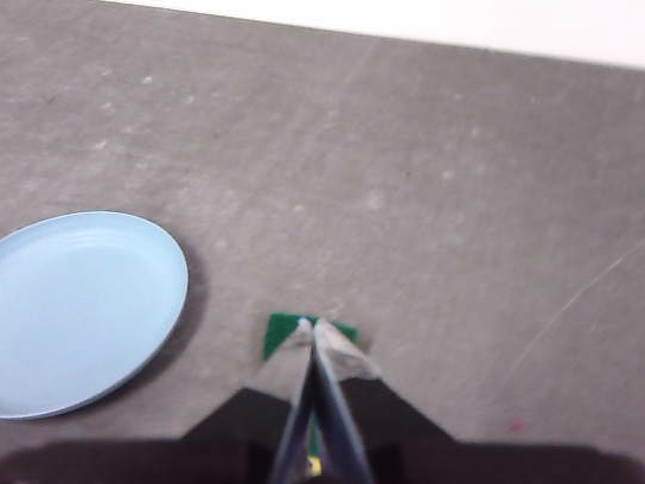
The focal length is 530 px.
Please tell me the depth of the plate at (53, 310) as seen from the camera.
About 44.4 cm.

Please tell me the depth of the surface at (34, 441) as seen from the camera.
About 37.7 cm.

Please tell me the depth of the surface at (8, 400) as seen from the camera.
About 38.5 cm.

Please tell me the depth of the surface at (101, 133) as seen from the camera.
About 62.8 cm.

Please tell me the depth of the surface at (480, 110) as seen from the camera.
About 64.8 cm.

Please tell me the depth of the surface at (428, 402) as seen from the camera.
About 39.3 cm.

